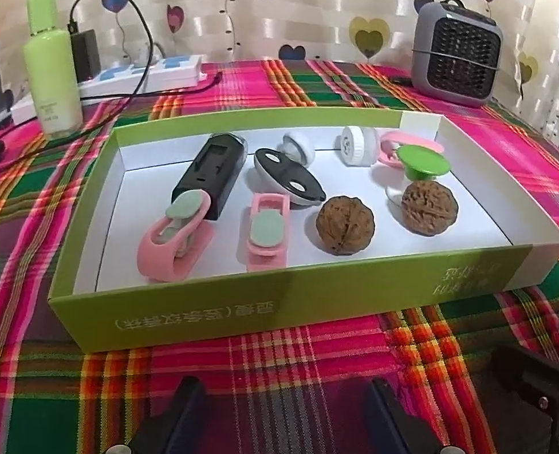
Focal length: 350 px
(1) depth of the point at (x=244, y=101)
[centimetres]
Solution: 34.4 centimetres
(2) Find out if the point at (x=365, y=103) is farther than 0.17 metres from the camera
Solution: yes
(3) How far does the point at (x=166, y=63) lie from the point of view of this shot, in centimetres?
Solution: 39.8 centimetres
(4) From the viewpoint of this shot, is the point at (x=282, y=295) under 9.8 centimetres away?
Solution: no
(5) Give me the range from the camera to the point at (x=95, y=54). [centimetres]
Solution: 38.1 centimetres
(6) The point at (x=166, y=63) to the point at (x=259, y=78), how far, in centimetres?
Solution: 11.8 centimetres
